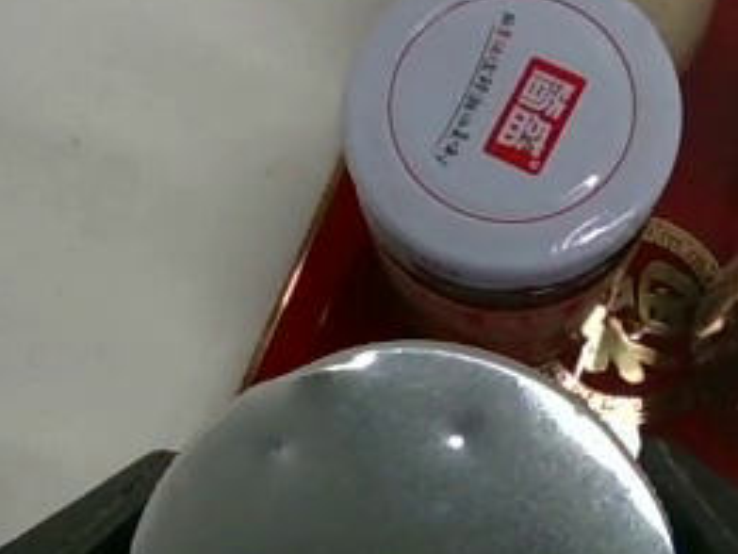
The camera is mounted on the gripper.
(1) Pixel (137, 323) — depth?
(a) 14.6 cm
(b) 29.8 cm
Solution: (b) 29.8 cm
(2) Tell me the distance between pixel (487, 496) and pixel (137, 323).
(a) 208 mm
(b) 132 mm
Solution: (a) 208 mm
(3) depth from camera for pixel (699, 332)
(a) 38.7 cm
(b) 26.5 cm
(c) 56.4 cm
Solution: (b) 26.5 cm
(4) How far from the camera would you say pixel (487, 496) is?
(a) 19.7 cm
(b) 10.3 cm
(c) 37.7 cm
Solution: (b) 10.3 cm
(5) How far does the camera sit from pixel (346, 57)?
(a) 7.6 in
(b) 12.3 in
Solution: (b) 12.3 in
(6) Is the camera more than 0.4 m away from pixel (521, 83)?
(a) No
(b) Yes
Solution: (a) No
